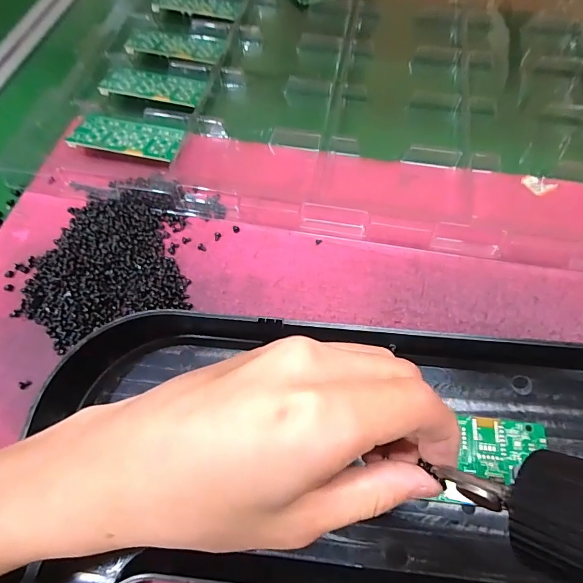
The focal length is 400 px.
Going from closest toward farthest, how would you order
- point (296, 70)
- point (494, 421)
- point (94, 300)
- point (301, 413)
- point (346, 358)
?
1. point (301, 413)
2. point (346, 358)
3. point (494, 421)
4. point (94, 300)
5. point (296, 70)

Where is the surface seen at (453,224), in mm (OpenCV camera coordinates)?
(126, -52, 315)

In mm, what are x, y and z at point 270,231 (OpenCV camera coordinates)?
(-17, -47, 320)

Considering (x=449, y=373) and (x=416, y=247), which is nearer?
(x=449, y=373)

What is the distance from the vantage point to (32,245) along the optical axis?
313 millimetres

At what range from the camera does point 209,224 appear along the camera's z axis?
322 mm

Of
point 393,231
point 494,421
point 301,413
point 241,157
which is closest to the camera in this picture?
point 301,413

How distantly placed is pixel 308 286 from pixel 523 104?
274 mm

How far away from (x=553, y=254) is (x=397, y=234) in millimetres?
115

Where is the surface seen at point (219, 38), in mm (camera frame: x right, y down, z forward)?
(-75, -262, 419)

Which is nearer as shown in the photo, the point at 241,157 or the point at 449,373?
the point at 449,373

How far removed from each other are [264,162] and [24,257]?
0.204 metres

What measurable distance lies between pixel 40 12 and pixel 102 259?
14.77 inches

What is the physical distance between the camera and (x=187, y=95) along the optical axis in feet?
1.221

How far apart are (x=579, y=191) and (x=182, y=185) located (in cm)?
32.4

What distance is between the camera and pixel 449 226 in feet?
1.033

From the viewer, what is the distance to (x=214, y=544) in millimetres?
129

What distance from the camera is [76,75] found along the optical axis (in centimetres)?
38.5

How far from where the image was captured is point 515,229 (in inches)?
12.28

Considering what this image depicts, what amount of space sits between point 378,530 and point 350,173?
0.853 feet

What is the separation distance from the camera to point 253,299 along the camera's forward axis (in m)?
0.294

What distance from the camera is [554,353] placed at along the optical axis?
26.5 centimetres

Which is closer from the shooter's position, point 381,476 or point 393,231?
point 381,476
